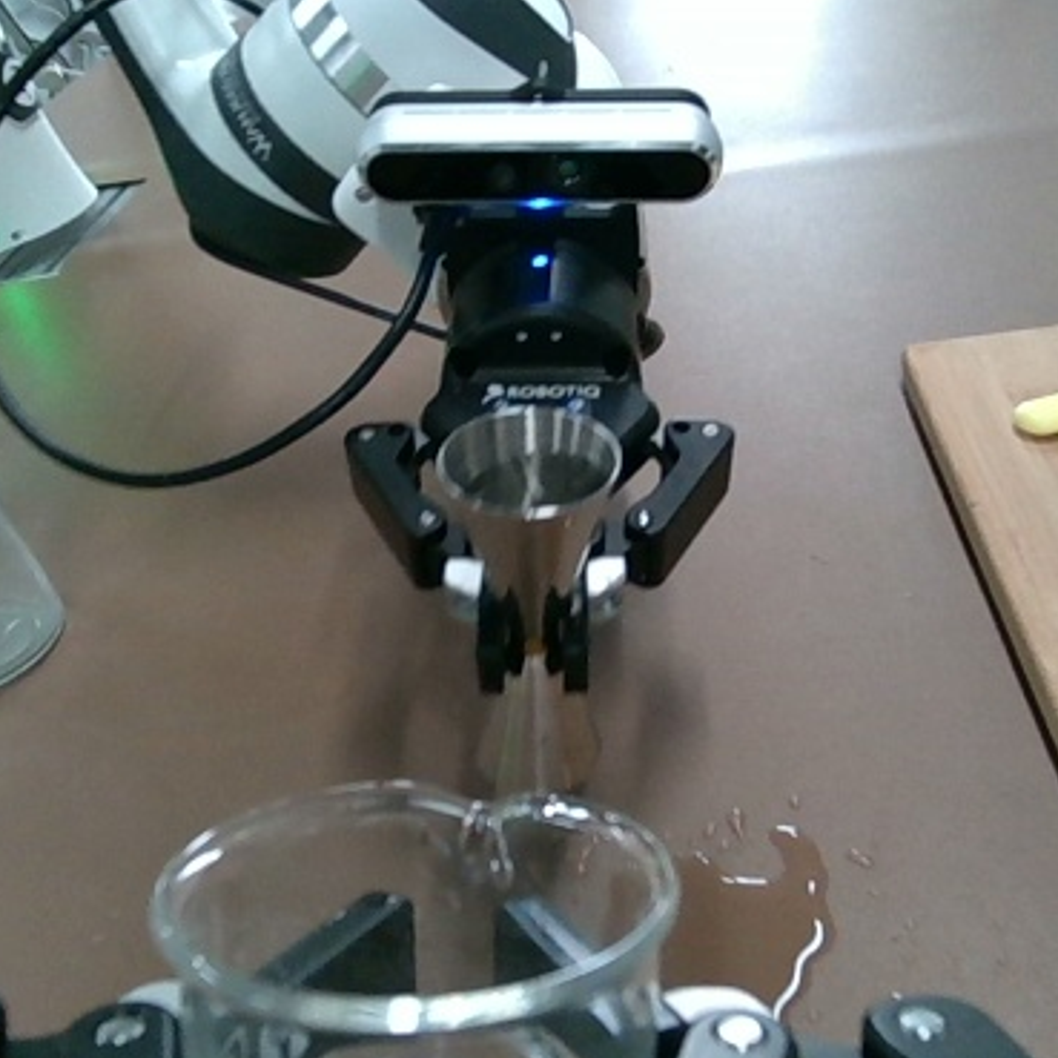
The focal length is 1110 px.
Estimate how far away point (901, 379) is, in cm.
54.9
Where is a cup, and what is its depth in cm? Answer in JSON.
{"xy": [420, 970], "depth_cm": 14.1}
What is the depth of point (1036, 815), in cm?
35.2
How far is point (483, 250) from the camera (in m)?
0.345
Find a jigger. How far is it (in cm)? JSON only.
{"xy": [526, 477], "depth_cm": 28.5}
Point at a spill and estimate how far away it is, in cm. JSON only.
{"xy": [749, 930], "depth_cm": 34.1}
